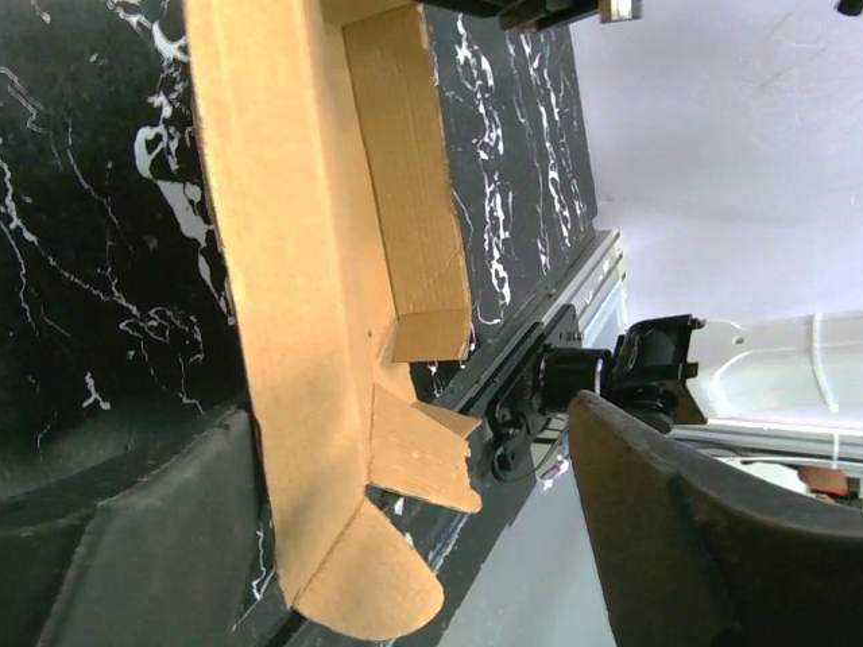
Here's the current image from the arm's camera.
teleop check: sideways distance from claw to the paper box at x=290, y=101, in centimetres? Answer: Left: 2.7cm.
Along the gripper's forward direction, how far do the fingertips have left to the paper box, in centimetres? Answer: About 3.2cm.
